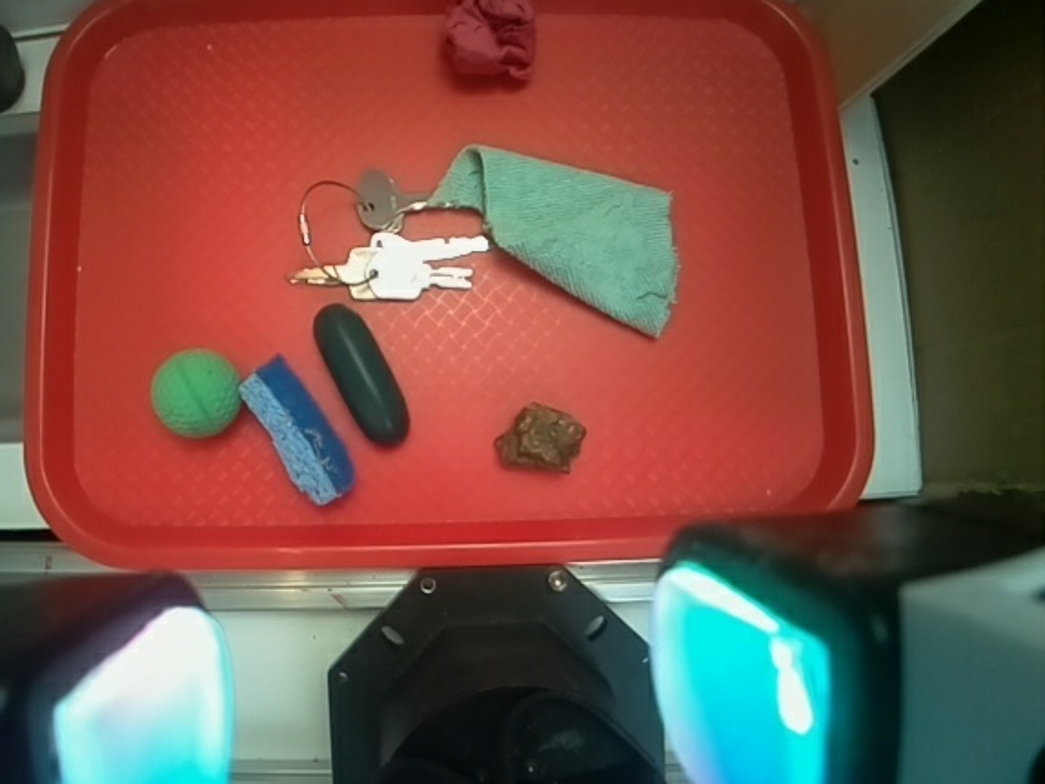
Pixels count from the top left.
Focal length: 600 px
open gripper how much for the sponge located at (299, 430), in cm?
About 2.5 cm.
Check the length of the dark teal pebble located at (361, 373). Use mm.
Somewhere around 71 mm.
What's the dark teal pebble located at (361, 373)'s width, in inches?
It's about 1.0 in across.
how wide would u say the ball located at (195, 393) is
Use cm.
The ball located at (195, 393): about 3.6 cm.
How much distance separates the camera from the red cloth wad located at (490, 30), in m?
Estimated at 0.291 m.
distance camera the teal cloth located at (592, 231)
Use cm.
It's 29.2 cm away.
